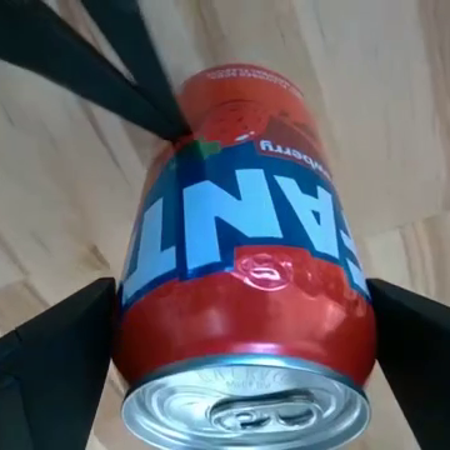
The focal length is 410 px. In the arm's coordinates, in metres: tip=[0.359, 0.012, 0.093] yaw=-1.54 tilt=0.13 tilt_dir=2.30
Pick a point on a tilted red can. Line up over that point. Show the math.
Tilted red can: at (244, 326)
Spot straight below the gripper: (250, 294)
Offset right in the picture ≈ -0.002 m
Offset up in the picture ≈ 0.014 m, ignoring height (the point only appears below the landing spot because of the viewpoint)
Picture right, in the arm's axes = (cos(yaw), sin(yaw)) = (cos(-1.54), sin(-1.54)) = (0.031, -1.000)
Picture up, in the arm's axes = (-sin(yaw), cos(yaw)) = (1.000, 0.031)
Move = offset right × picture right + offset up × picture up = -0.002 × (0.031, -1.000) + 0.014 × (1.000, 0.031) = (0.014, 0.002) m
Goal = tip + move = (0.359, 0.012) + (0.014, 0.002) = (0.373, 0.014) m
Length of the move = √(0.014² + 0.002²) = 0.014 m
Already lined up (within 0.02 m)? 0.014 < 0.02, so yes
